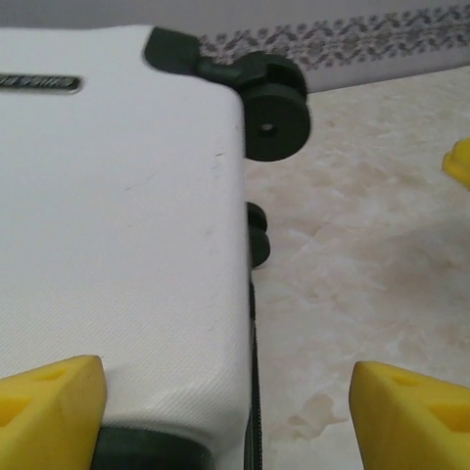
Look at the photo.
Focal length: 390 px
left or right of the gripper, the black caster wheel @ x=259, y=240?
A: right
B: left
A
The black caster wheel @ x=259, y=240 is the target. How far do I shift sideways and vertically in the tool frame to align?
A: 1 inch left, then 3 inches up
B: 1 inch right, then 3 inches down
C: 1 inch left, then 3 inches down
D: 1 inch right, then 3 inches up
B
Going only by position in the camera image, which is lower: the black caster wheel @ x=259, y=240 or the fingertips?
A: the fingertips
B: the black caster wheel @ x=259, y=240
A
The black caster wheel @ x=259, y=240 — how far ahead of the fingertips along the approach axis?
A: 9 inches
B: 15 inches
A
